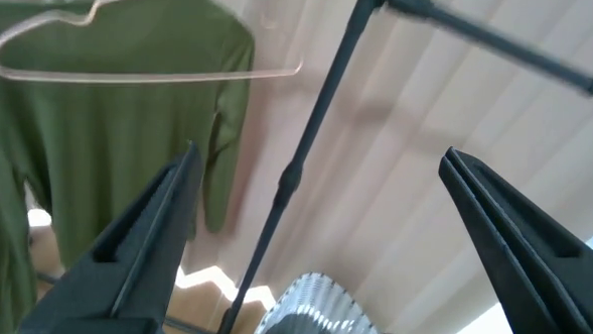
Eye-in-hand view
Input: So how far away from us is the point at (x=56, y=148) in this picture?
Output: 21.3 inches
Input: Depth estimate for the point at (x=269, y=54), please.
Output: 27.3 inches
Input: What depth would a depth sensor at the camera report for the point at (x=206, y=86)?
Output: 25.6 inches
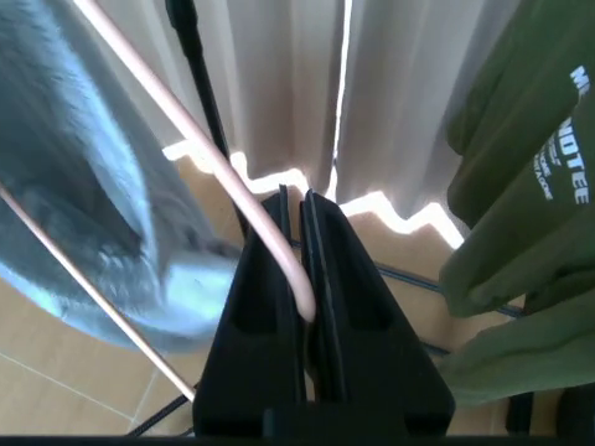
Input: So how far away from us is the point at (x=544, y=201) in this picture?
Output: 15.7 inches
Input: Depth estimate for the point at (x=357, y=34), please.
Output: 27.0 inches
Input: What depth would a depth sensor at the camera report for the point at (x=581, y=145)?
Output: 13.7 inches
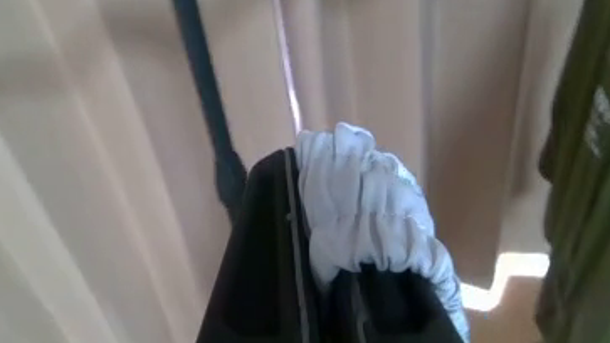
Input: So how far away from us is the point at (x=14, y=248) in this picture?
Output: 30.3 inches
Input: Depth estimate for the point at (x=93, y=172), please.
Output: 29.6 inches
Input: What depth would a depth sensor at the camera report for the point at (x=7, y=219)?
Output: 29.0 inches
